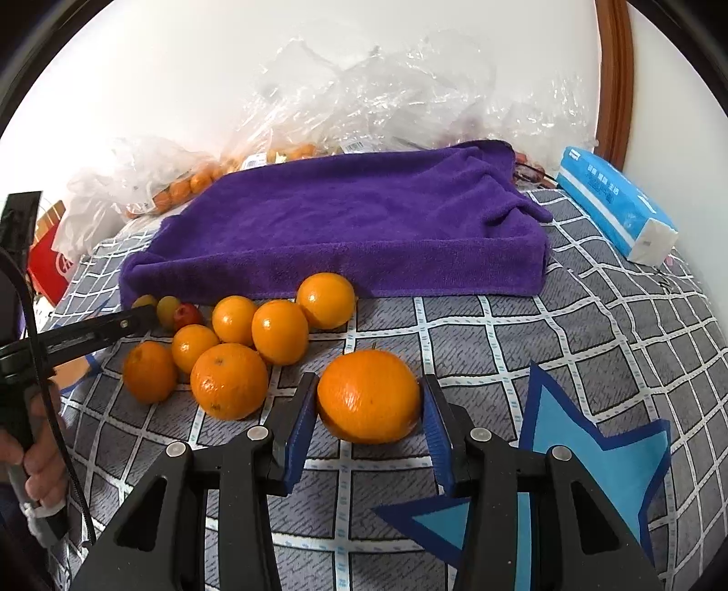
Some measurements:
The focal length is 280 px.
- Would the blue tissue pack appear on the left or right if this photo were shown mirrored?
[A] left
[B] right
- A
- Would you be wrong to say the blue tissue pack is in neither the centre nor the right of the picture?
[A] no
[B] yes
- B
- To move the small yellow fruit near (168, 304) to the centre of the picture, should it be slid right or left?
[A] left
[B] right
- B
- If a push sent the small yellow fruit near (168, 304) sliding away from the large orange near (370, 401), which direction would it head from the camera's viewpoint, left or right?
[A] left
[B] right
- A
